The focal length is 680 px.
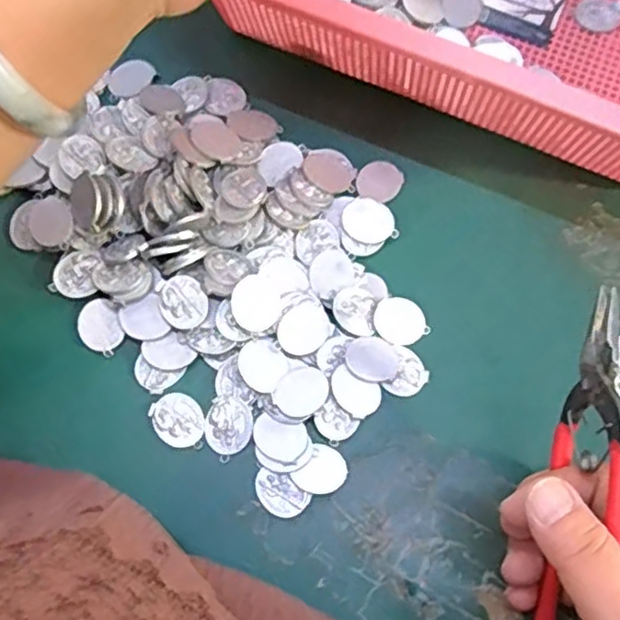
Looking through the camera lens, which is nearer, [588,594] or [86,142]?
[588,594]

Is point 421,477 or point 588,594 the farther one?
point 421,477

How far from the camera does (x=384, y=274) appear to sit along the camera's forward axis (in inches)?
12.88

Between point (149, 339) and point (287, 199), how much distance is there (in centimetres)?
9.4

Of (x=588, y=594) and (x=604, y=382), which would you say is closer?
(x=588, y=594)

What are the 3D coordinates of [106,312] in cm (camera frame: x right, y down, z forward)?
(-9.5, 0.1, 31.7)

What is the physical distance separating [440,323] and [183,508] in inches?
5.70

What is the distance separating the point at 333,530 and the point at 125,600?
123 millimetres

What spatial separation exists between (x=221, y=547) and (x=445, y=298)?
15.4 cm

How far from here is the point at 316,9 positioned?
0.28 metres

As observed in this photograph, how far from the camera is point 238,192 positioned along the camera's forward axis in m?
0.33

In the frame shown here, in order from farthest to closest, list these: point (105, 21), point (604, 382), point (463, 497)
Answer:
point (463, 497)
point (604, 382)
point (105, 21)

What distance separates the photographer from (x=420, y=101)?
34.5 centimetres

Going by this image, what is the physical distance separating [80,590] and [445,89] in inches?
10.74

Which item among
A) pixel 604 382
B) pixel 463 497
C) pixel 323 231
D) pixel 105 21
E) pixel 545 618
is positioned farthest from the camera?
pixel 323 231

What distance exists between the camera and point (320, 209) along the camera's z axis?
0.33 m

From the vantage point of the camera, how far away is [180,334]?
1.018 feet

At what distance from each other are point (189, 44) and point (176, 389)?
0.20 metres

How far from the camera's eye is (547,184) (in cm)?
34.4

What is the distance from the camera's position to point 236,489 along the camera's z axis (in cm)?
29.6

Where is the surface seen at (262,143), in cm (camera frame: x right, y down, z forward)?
(-2.4, -8.4, 34.3)

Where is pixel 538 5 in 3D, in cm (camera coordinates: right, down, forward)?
(12.6, -16.8, 37.3)

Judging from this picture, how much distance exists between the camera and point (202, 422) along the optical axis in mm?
305
